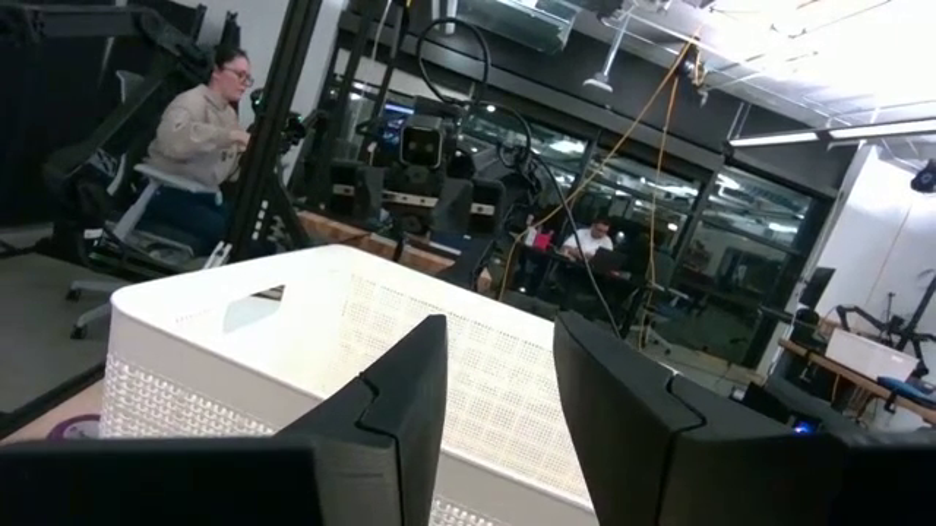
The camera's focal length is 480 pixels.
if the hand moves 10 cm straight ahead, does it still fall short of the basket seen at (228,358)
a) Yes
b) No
b)
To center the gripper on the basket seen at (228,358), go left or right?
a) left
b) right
a)
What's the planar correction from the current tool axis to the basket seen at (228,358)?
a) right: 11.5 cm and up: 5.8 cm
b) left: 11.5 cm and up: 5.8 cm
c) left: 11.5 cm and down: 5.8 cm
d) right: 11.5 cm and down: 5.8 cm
c)
